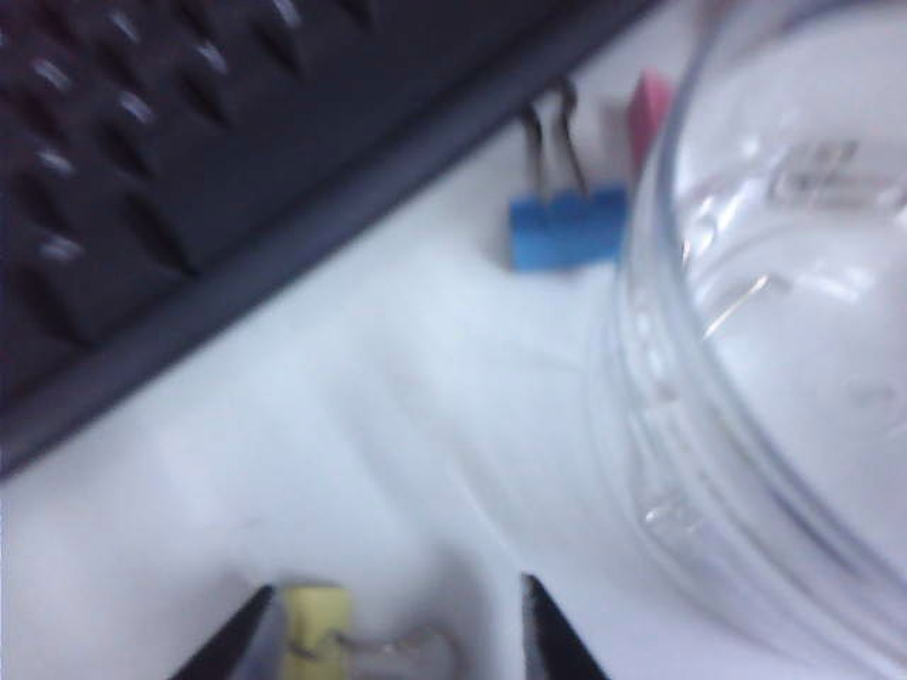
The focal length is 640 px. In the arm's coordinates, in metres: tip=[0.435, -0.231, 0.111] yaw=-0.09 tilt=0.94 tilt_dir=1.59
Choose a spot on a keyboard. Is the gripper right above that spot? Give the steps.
Keyboard: at (196, 148)
Where the gripper would land: (435, 607)
Gap right in the picture ≈ -0.048 m
Gap up in the picture ≈ 0.085 m
Picture right, in the arm's axes = (cos(yaw), sin(yaw)) = (cos(-0.09), sin(-0.09)) = (0.996, -0.090)
Picture up, in the arm's axes = (-sin(yaw), cos(yaw)) = (0.090, 0.996)
Move = gap right × picture right + gap up × picture up = -0.048 × (0.996, -0.090) + 0.085 × (0.090, 0.996) = (-0.040, 0.089) m
Goal = tip + move = (0.435, -0.231) + (-0.040, 0.089) = (0.395, -0.142) m
Length of the move = √((-0.040)² + 0.089²) = 0.098 m
Lined up (within 0.02 m)? 0.098 ≥ 0.02, so no
